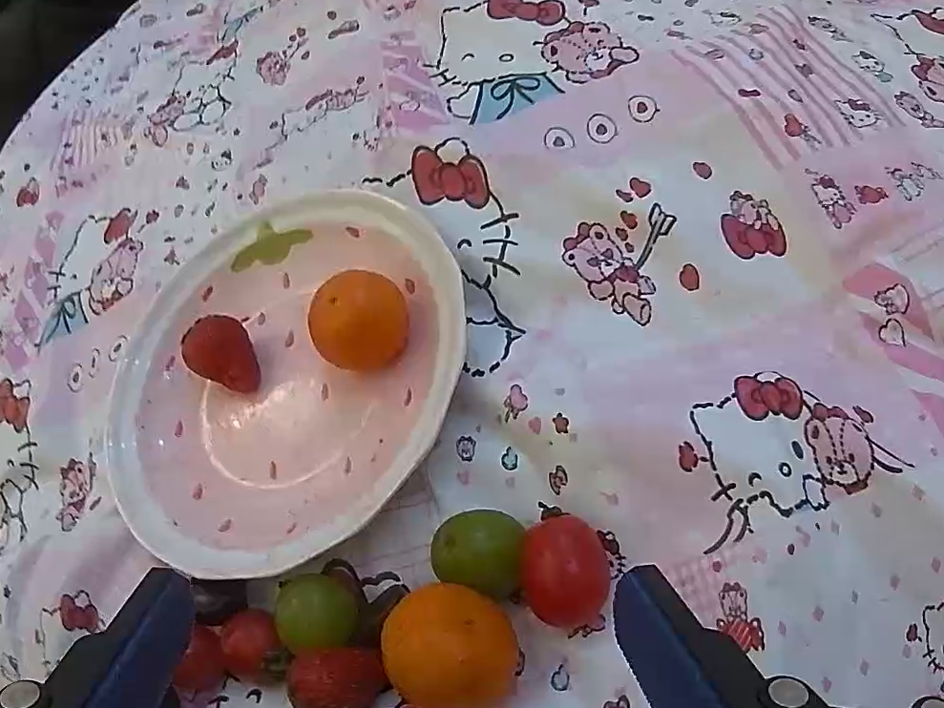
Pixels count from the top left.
Which direction, right or left, should a viewer glance to move from the strawberry at pixel (217, 345) over to the small orange at pixel (360, 320) in this picture? Answer in JSON. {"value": "right"}
Split the photo with one vertical cut so the strawberry at pixel (217, 345) and the small orange at pixel (360, 320) land in different parts: is the strawberry at pixel (217, 345) in the left or right part? Answer in JSON. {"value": "left"}
If the image centre were the origin and the x-axis pointed right, would the pink plate at pixel (227, 484)'s x value be negative or positive? Answer in JSON. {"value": "negative"}
